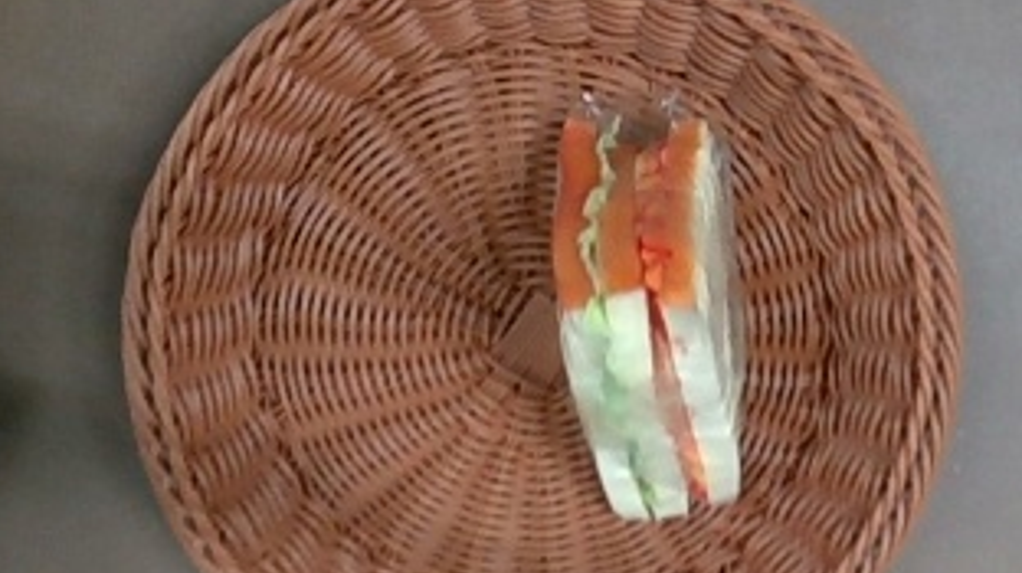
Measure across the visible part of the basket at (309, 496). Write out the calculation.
Actual span ≈ 29.2 cm
Opposite edges: (122, 332), (961, 332)
Apparent span = 961 − 122 = 839 px
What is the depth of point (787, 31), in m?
0.42
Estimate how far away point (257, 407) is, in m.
0.49
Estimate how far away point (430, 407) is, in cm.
48.6
